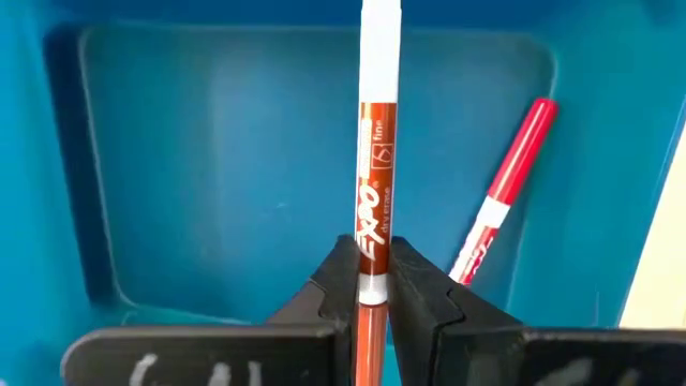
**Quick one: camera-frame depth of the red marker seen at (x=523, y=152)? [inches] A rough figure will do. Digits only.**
6

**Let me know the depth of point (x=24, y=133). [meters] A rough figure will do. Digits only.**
0.16

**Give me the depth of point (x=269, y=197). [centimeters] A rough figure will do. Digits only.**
18

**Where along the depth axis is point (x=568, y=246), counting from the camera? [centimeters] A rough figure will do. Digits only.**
13

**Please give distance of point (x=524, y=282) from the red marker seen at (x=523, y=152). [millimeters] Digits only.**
64

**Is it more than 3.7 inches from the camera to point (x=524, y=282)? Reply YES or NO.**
YES

